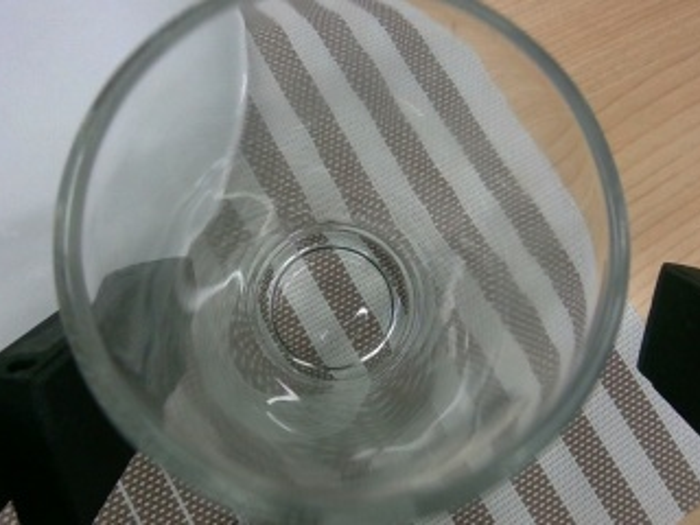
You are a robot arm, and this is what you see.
distance camera point (88, 103)
Approx. 162 mm.
How far away does point (397, 276) sit from the point where this was shot?
Approx. 161 mm.
What distance is point (644, 436) from the camera at?
Approx. 157 mm.
Can you tell if point (628, 112) is closer to the camera than point (631, 502)?
No.
